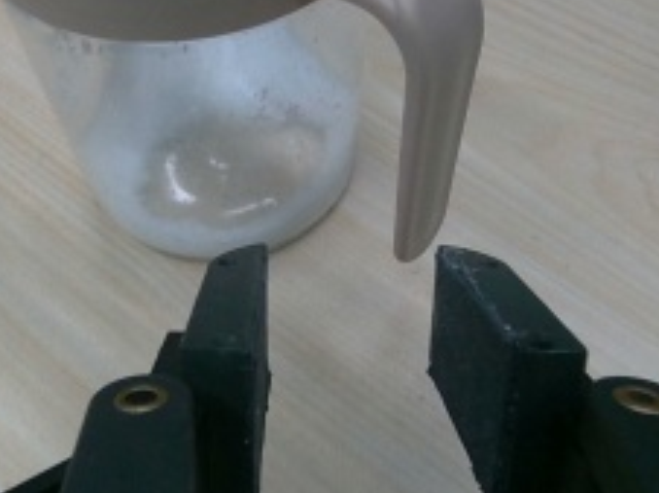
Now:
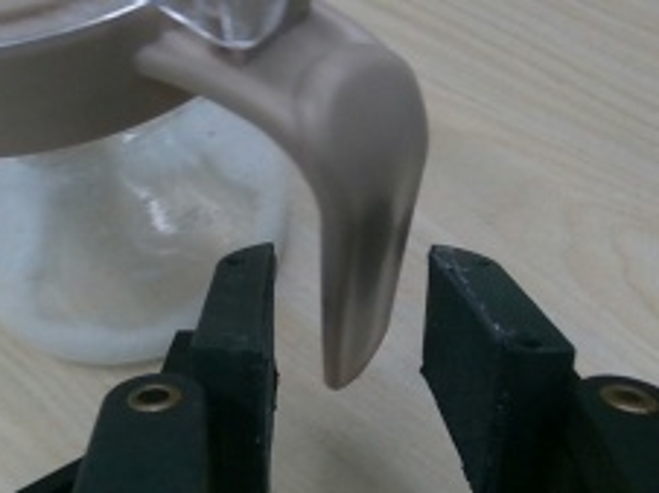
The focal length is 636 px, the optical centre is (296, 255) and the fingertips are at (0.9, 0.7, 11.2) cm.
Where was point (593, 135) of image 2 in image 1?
[621, 85]
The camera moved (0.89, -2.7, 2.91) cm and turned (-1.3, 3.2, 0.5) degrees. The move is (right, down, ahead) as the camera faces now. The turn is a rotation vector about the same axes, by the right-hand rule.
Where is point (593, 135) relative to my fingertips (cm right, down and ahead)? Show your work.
Same point in image 1: (621, 85)
Lens distortion: small
Corrected for the turn = (621, 85) rotated by (1.3, -3.2, -0.5) degrees = (578, 72)
Parallax in y = 72 - 135 = -63 px
Pixels from centre = 72 - 255 = -183 px
Depth = (focal length * move down - pixels from centre * move ahead) / parallax = (636 * (-2.7) - (-183) * 2.91) / (-63) = (-1717.2 - (-532.53)) / (-63) = -1184.67 / (-63) = 18.8 cm
Right of the camera = (x - centre x) * depth / focal length = (593 - 296) * 18.8 / 636 = 8.8 cm
Down from the camera = (y - centre y) * depth / focal length = (135 - 255) * 18.8 / 636 = -3.5 cm
Offset = (right, down, depth) - fingertips = (8.8, -3.5, 18.8) - (0.9, 0.7, 11.2) = (7.9, -4.2, 7.6) cm
Is that point where the fingertips would close? no
